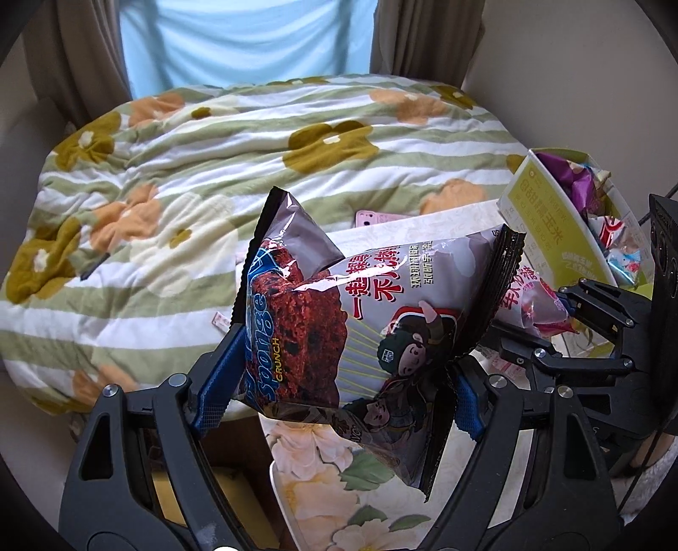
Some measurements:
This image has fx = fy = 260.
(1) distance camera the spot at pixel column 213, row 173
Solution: I'd estimate 61.8cm.
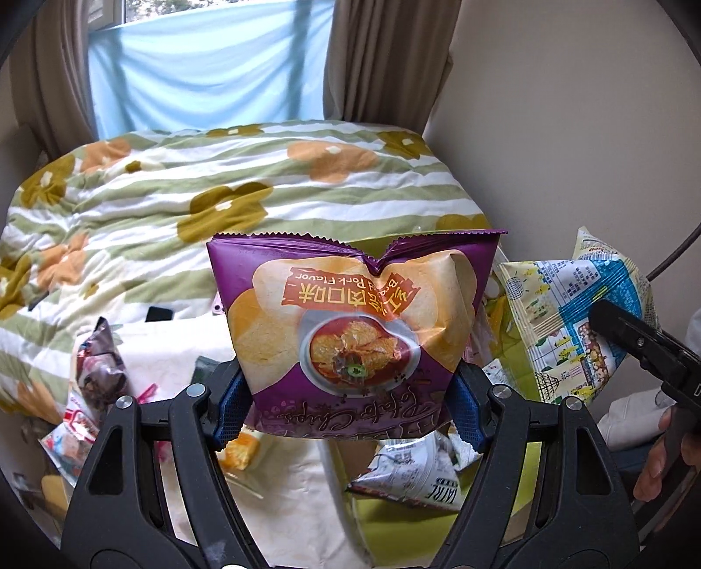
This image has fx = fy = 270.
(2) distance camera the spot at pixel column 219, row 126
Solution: I'd estimate 107.2cm.
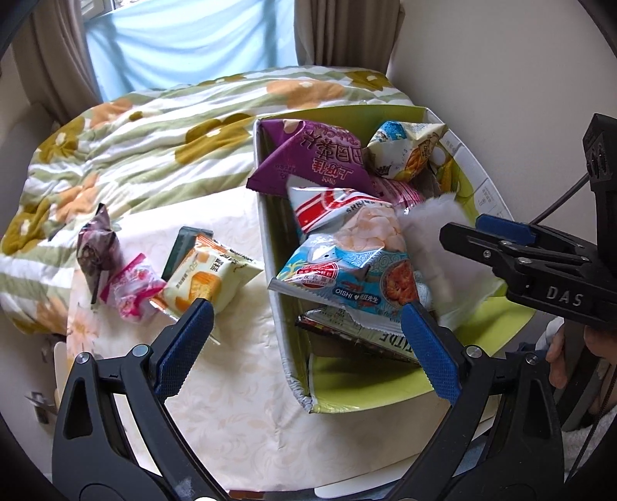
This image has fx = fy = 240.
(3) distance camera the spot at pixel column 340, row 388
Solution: I'd estimate 15.9cm.
